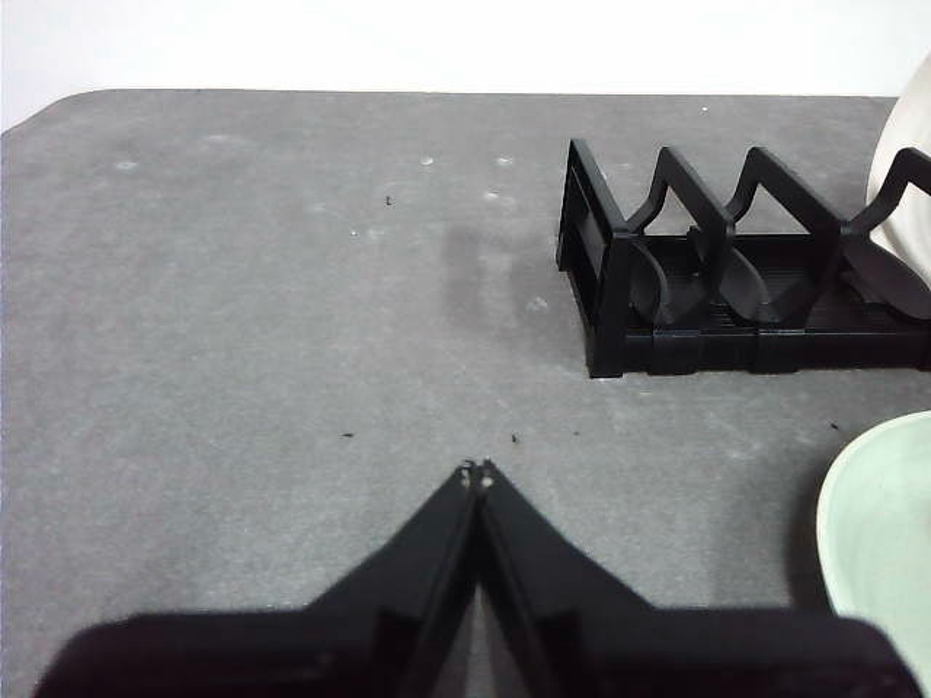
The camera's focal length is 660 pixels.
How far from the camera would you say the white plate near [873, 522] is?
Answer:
247 mm
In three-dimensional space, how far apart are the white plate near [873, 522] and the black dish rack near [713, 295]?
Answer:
121 mm
